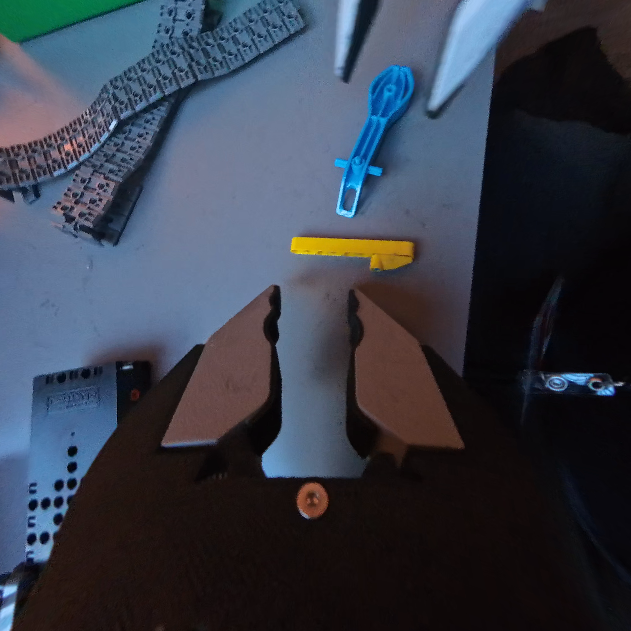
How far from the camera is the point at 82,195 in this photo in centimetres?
17.9

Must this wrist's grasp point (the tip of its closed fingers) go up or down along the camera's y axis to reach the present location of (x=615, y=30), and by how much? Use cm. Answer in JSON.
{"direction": "up", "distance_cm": 86.2}

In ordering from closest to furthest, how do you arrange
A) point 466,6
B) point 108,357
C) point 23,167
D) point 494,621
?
point 494,621 < point 466,6 < point 108,357 < point 23,167

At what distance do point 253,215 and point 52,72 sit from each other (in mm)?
240

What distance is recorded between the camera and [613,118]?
0.379 metres

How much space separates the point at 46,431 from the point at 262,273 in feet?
0.490

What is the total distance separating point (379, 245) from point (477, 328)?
0.156m

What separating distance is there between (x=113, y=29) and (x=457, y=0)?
0.881 ft

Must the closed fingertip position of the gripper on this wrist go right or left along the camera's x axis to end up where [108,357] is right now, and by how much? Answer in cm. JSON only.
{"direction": "left", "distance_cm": 13.8}

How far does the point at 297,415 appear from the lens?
0.151m

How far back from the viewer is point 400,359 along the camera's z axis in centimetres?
8.8

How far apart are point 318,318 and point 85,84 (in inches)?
10.96

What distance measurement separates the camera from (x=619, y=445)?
169mm

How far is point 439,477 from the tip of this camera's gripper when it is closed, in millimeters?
111

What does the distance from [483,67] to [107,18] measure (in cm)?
30.5

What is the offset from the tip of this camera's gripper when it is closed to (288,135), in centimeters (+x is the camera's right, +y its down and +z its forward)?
(-1.8, -10.6, 2.6)

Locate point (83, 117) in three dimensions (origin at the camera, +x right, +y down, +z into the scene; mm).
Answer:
(-178, -152, 204)

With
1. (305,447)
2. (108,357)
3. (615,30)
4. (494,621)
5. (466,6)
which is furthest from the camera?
(615,30)

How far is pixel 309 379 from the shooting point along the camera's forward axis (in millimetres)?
153

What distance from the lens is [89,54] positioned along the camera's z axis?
0.731 feet

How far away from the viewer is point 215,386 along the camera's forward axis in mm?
77

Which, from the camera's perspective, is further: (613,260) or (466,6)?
(613,260)

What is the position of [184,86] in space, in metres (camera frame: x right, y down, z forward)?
(-0.090, -0.158, 0.182)

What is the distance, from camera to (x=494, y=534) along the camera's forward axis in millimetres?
46

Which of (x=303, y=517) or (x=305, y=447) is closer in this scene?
(x=303, y=517)

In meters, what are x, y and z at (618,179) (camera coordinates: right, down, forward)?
(0.250, -0.112, 0.218)

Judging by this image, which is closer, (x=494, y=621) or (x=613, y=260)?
(x=494, y=621)
